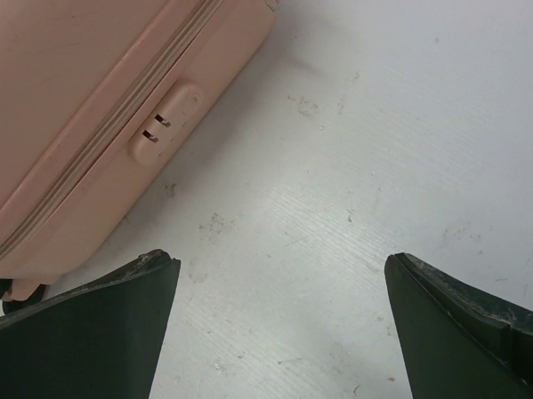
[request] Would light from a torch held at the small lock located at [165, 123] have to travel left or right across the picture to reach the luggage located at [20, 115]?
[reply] Left
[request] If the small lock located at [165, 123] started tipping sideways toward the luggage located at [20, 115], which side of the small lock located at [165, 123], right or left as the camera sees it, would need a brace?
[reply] Left
